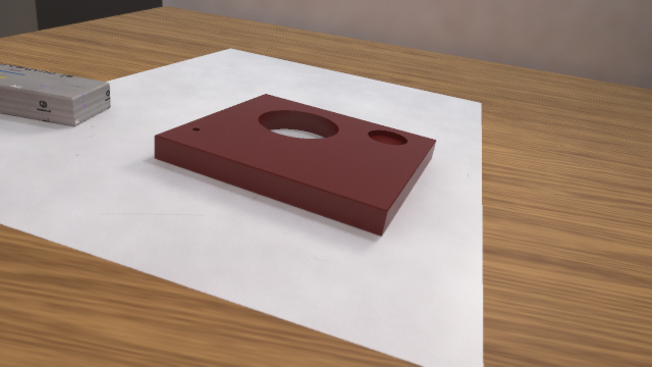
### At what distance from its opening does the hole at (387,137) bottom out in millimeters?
4 millimetres

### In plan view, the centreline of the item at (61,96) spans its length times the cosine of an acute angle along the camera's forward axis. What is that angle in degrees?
88 deg

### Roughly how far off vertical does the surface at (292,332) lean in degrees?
90 deg

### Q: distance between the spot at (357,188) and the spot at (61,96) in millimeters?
168 millimetres

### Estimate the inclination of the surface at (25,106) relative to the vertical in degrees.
0 deg

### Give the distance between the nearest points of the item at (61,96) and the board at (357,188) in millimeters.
57 millimetres

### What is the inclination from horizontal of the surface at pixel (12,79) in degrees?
0 deg

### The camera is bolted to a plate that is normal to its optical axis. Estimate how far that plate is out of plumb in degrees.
25 deg

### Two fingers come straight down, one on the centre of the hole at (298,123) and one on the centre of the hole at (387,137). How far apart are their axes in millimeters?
54 millimetres

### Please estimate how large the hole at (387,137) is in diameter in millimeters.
24 millimetres

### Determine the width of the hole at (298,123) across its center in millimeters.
49 millimetres

